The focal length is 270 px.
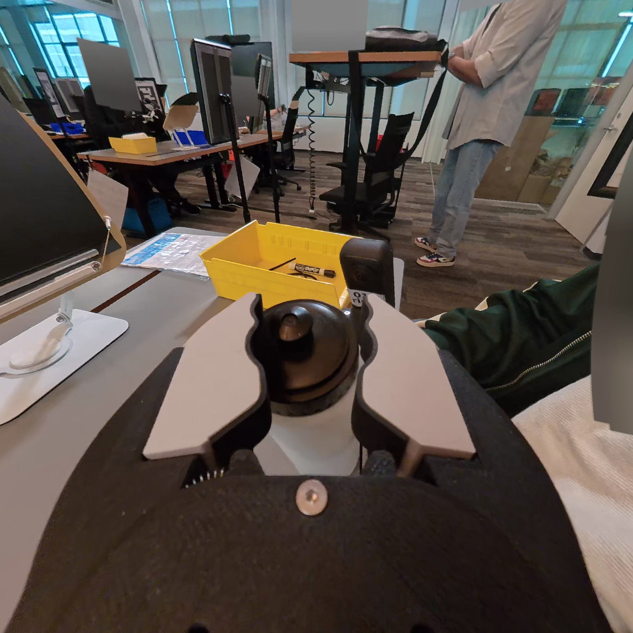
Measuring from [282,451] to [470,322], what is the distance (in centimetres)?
31.2

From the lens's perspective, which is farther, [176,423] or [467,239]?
[467,239]

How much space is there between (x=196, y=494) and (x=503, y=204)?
15.531 feet

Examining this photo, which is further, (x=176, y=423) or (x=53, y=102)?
(x=53, y=102)

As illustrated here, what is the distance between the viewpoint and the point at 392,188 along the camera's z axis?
2.391m

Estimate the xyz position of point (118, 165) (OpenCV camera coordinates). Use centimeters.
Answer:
(-162.3, -123.7, 217.3)

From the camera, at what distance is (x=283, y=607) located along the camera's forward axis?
3.8cm

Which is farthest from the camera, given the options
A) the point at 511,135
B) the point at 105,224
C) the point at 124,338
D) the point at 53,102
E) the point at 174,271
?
the point at 53,102

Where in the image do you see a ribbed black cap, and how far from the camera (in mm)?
(305,349), 121 mm

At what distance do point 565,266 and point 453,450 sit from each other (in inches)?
120.61

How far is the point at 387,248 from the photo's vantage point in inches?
8.56

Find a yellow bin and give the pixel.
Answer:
(274, 270)

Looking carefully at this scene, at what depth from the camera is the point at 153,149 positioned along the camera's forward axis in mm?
2243

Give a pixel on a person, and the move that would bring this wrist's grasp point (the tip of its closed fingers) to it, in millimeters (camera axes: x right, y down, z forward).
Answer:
(479,103), offset (927, -1200, 1360)

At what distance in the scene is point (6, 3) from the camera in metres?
4.525

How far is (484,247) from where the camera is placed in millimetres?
2528

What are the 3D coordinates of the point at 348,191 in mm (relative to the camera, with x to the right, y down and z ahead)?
(221, -858, 1826)

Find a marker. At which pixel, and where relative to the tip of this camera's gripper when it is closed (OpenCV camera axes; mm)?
[310,269], offset (-14, -106, 501)

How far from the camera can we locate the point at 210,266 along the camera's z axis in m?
0.517

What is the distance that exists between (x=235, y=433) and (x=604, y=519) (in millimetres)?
280

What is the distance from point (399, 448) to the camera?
0.065 m
